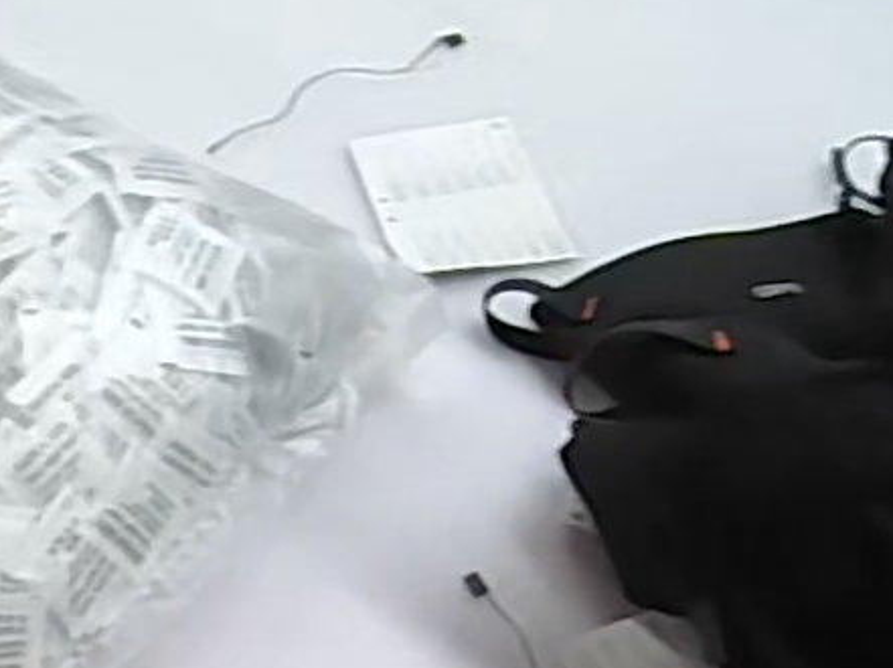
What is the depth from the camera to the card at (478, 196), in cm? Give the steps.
Edge pixels: (349, 147), (578, 257)
Actual size across the line of sight ≈ 12.7 cm
Size in pixels = √((578 - 349)² + (257 - 147)²) = 254 px
Focal length ≈ 1250 px
Depth = focal length · actual size / size in pixels = 1250 · 12.7 / 254 = 62.5 cm
